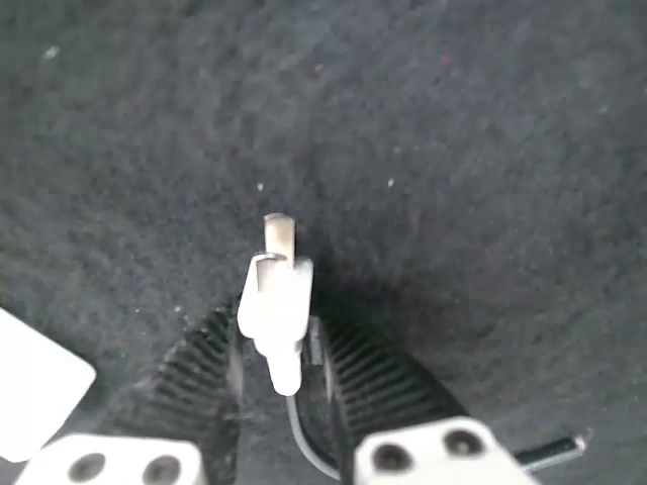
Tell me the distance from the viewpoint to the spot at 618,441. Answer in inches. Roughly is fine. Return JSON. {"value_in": 5}
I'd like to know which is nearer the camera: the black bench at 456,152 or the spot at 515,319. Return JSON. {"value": "black bench at 456,152"}
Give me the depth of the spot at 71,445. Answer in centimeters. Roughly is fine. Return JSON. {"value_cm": 8}
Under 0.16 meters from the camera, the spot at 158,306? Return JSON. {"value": true}
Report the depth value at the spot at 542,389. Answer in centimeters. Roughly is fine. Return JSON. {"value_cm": 12}
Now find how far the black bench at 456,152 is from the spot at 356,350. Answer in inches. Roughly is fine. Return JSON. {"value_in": 2}
